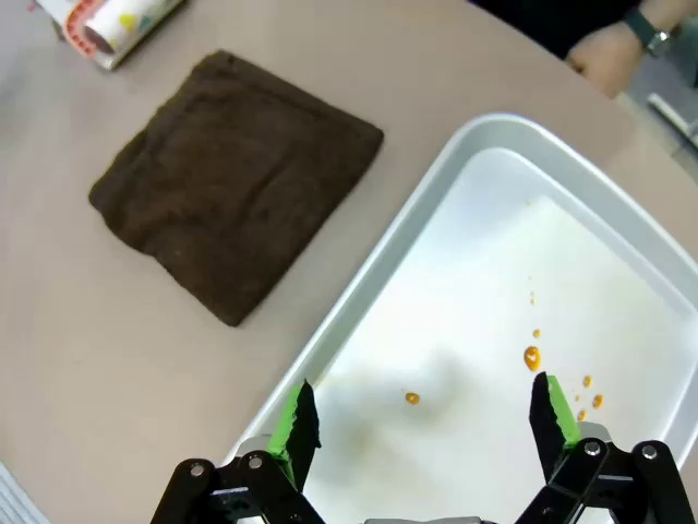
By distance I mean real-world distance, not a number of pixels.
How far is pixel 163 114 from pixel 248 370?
0.198 meters

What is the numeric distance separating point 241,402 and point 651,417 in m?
0.306

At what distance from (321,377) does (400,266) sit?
0.085m

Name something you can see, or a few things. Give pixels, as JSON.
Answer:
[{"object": "watch", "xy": [654, 34]}]

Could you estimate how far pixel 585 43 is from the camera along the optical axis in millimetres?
318

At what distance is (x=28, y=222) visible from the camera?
0.264 meters

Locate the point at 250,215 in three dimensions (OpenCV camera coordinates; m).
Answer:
(-0.060, -0.038, 0.252)

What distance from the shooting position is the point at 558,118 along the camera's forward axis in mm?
268

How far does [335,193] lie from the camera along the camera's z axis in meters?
0.256

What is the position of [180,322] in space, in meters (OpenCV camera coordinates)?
(-0.108, 0.032, 0.248)

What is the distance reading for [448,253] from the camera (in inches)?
9.90

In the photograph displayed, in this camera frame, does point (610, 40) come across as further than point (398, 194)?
Yes

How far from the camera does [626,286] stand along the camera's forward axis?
24.5 centimetres

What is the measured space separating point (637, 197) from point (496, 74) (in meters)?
0.153

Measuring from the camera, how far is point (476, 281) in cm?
24.8

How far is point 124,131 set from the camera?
0.894ft

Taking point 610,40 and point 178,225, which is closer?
point 178,225

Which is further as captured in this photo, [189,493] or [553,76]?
[553,76]
